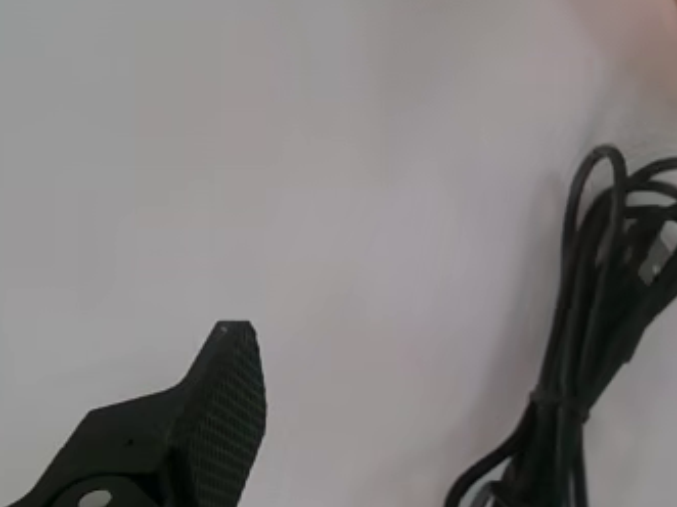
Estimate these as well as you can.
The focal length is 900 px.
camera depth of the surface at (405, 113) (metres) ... 0.21
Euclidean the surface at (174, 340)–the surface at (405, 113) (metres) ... 0.07
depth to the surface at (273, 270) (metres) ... 0.20
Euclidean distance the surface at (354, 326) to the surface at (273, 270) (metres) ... 0.02
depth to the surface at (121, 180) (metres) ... 0.20
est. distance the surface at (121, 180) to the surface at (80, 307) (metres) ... 0.03
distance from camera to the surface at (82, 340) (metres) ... 0.20
